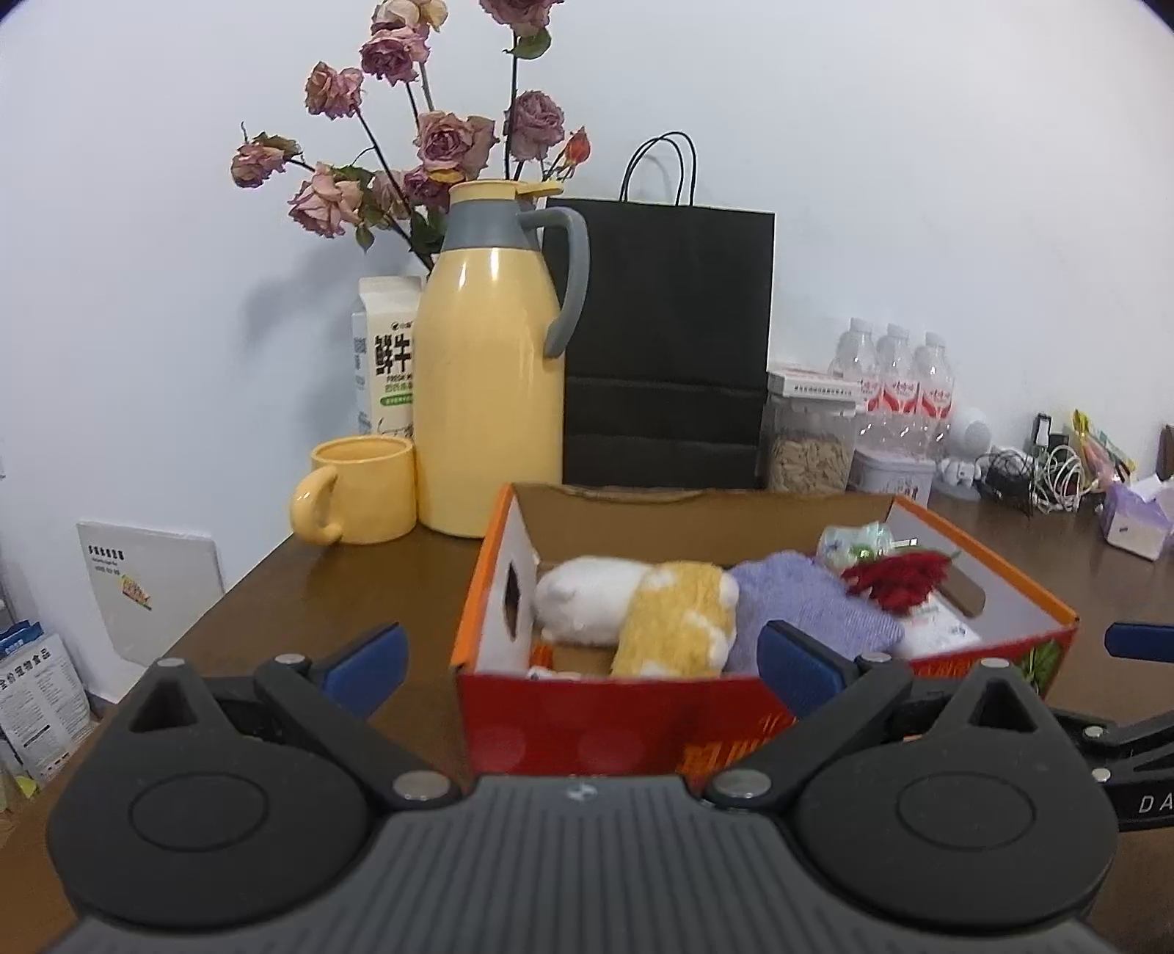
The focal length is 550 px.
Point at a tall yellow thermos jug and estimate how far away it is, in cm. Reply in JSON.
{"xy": [491, 332], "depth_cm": 42.2}
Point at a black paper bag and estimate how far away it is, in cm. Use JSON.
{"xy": [666, 356], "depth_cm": 56.9}
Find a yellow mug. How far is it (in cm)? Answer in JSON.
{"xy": [356, 494], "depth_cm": 43.0}
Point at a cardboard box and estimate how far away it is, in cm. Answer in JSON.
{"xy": [593, 723], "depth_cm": 19.0}
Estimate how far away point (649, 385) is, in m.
0.58
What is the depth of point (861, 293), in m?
0.64
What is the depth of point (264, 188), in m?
0.60
